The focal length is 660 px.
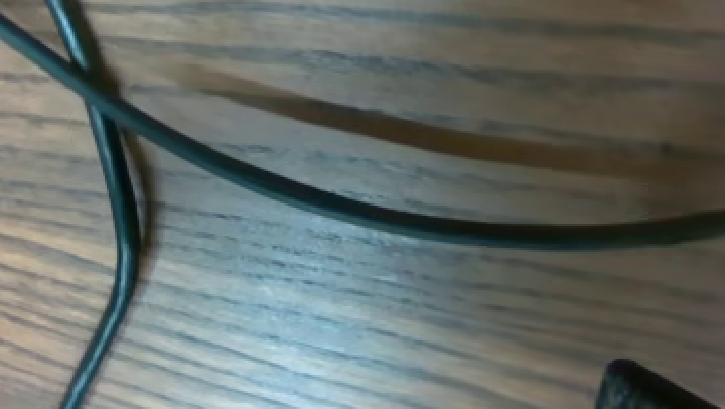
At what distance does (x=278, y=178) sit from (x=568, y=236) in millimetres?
54

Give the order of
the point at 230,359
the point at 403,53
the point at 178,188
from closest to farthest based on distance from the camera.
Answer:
the point at 403,53 → the point at 178,188 → the point at 230,359

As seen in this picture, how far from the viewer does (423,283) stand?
13.5cm

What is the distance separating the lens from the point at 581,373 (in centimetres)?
14.1

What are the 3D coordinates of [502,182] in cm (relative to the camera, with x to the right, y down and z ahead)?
(2.5, -0.4, 12.2)

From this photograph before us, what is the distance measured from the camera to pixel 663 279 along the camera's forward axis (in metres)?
0.127

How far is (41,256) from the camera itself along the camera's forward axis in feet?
0.486

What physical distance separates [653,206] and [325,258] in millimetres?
61

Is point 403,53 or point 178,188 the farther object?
point 178,188

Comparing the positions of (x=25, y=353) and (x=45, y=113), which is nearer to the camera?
(x=45, y=113)

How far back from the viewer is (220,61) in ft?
0.385

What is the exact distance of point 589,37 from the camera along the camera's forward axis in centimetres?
10.7

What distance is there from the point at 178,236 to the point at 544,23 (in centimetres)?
8.4

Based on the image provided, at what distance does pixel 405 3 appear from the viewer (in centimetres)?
10.8

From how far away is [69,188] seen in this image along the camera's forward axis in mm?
137

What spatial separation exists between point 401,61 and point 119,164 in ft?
0.201

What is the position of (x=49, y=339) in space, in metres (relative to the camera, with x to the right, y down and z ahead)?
(-0.080, 0.035, 0.162)

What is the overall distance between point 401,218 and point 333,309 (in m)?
0.029

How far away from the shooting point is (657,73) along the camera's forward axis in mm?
108

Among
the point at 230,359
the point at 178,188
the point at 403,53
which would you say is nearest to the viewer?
the point at 403,53

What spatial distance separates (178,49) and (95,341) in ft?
0.262

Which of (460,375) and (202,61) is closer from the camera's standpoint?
(202,61)

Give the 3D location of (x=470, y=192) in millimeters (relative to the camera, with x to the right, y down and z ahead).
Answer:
(19, -2, 124)
